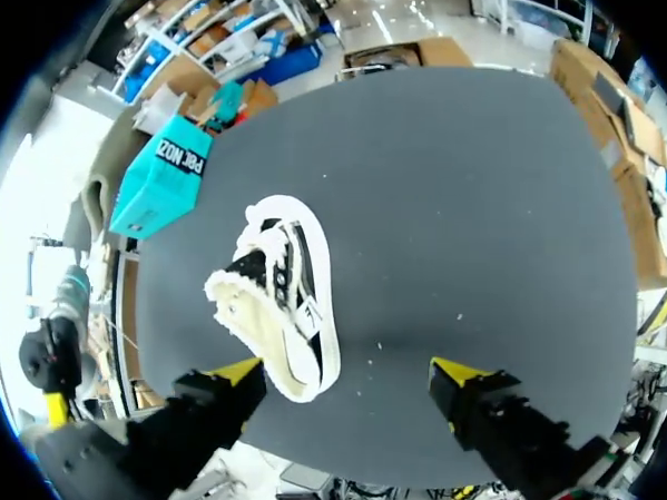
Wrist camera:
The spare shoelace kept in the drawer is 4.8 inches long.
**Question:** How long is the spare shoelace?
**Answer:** 4.8 inches

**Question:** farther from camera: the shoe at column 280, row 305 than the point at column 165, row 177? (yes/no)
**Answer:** No.

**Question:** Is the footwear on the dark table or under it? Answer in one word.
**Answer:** On

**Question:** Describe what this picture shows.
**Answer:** A black and white shoe lies on a dark grey table between two yellow-tipped gripper fingers, with a teal box at the table's edge and cluttered shelves and cardboard boxes around it.

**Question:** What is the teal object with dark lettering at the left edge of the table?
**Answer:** It is a box.

